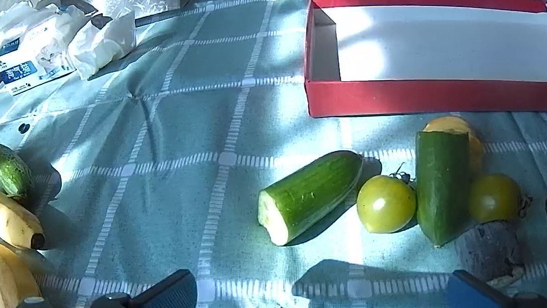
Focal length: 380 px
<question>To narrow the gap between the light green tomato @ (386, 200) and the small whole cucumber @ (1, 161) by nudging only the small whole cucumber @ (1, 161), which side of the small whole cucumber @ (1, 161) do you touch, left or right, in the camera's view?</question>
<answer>left</answer>
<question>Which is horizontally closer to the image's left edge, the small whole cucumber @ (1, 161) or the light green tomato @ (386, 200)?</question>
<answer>the small whole cucumber</answer>
